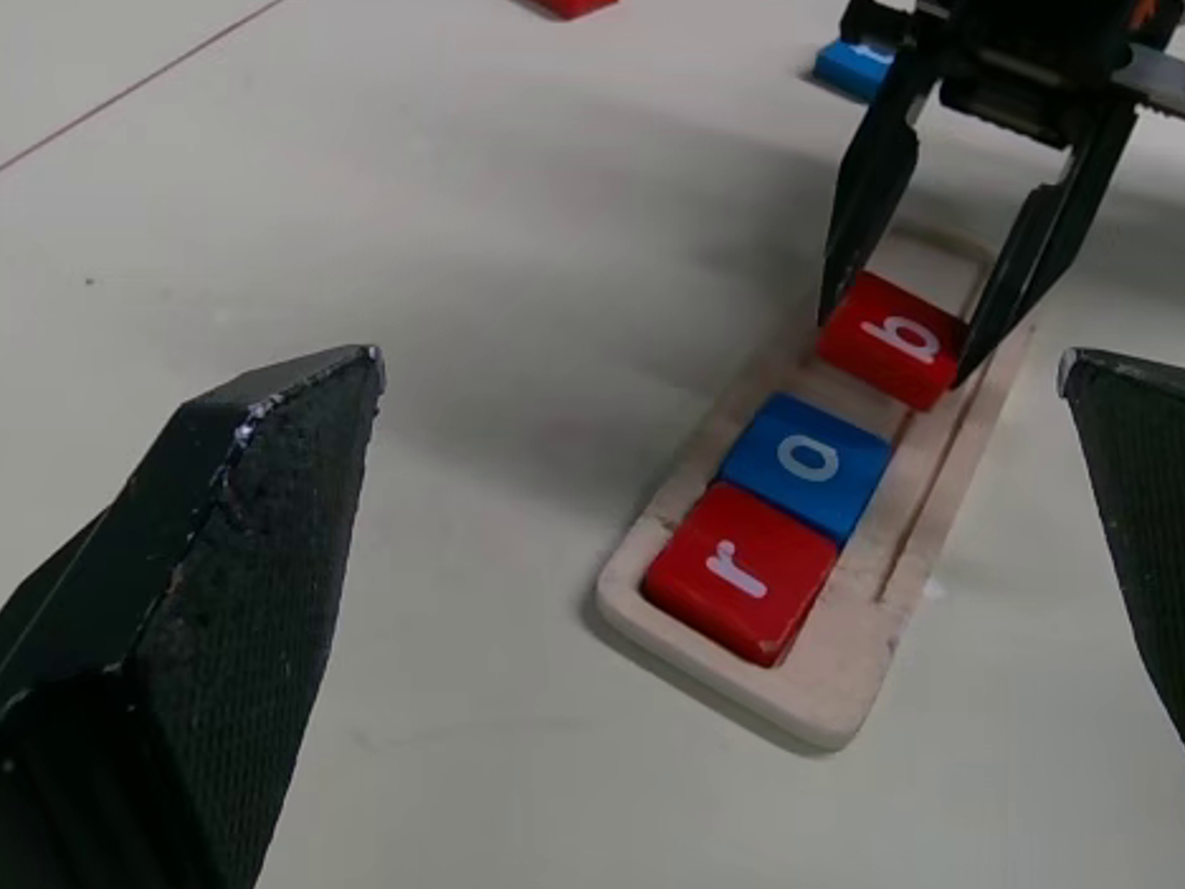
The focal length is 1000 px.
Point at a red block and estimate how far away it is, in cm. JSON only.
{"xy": [890, 338], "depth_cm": 23.3}
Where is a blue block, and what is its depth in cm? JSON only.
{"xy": [798, 457], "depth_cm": 22.7}
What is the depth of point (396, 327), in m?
0.258
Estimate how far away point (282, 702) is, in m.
0.076
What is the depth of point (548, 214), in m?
0.298
